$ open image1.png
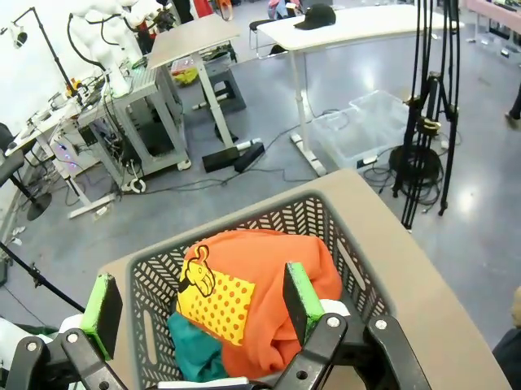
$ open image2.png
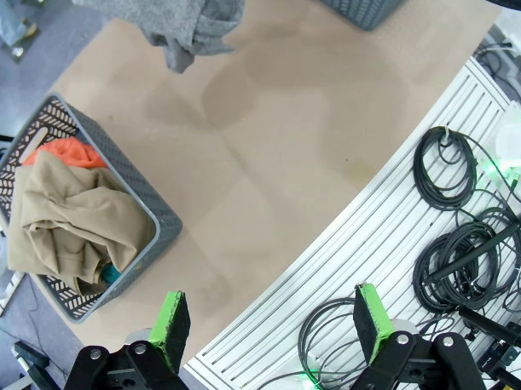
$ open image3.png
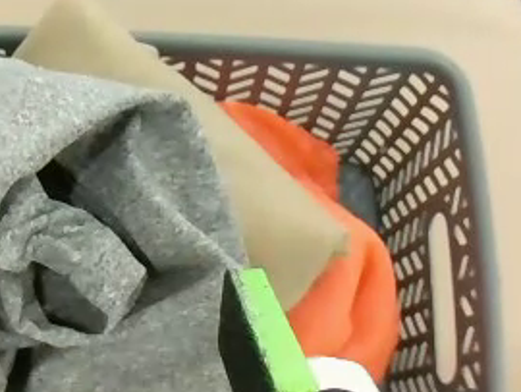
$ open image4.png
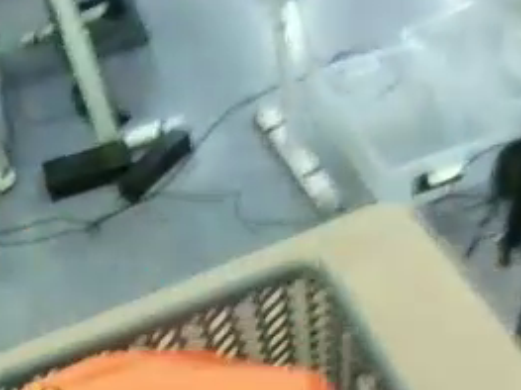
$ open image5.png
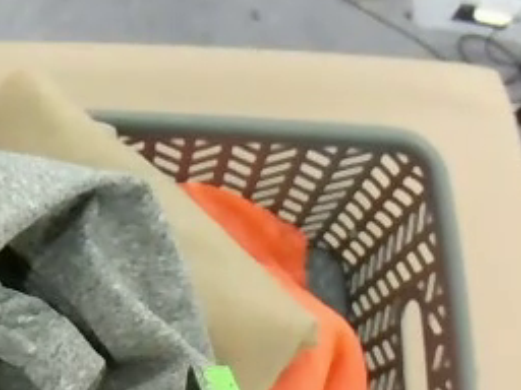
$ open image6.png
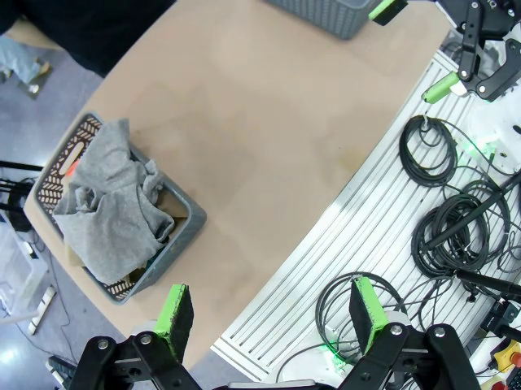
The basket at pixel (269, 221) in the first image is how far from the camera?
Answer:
0.43 metres.
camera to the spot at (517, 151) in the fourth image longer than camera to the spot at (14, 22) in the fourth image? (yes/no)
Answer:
no
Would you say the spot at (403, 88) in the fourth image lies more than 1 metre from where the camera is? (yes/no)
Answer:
yes
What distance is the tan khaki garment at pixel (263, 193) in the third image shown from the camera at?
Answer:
Its depth is about 0.26 metres.
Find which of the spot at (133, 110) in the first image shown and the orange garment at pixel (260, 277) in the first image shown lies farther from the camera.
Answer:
I think the spot at (133, 110) in the first image shown.
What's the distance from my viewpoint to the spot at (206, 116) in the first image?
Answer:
Approximately 2.67 metres.
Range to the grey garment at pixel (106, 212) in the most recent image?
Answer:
Maybe 0.38 metres.
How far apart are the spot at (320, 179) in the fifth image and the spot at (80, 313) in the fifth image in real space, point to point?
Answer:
The distance is about 0.18 metres.
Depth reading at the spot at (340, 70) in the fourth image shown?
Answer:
I'd estimate 2.15 metres.
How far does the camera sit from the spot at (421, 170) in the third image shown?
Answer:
About 0.37 metres.
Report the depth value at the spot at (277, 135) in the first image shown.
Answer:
Its depth is about 2.24 metres.
